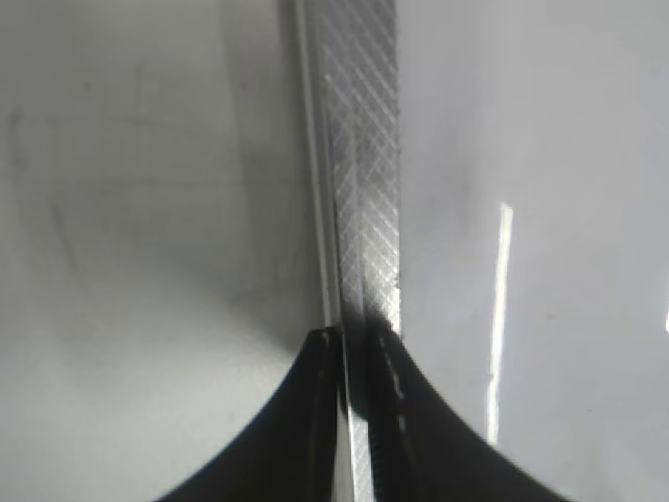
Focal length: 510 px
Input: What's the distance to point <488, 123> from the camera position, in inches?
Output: 4.2 in
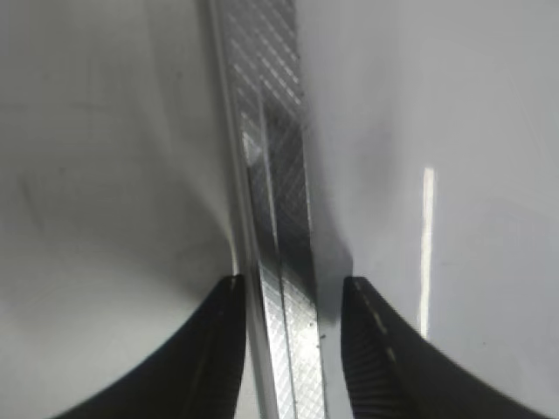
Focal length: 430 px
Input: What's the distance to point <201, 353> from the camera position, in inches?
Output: 3.2 in
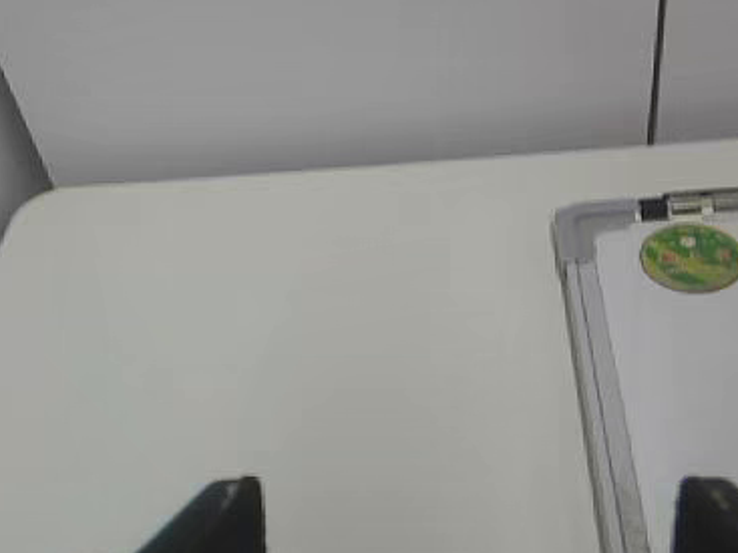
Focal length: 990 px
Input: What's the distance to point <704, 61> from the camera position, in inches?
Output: 23.9 in
